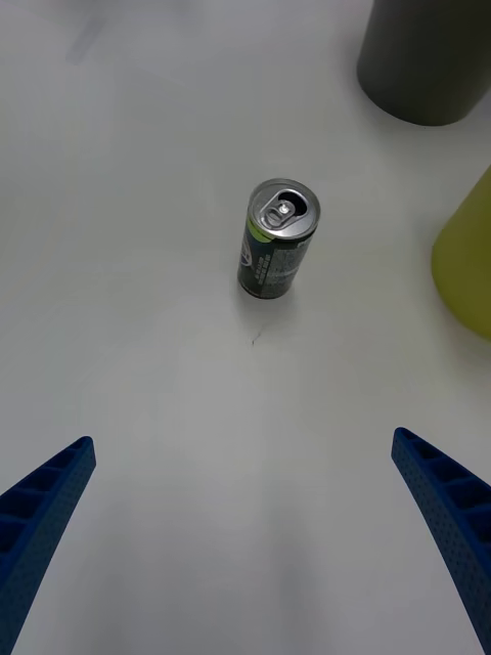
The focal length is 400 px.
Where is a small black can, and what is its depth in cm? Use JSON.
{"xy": [277, 241], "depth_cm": 28.2}
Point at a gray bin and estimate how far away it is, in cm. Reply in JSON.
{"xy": [431, 56], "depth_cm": 40.1}
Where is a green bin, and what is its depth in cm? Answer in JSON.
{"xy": [470, 261], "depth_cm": 33.9}
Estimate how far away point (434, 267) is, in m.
0.393
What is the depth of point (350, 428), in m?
0.334
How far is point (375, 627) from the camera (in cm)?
28.4
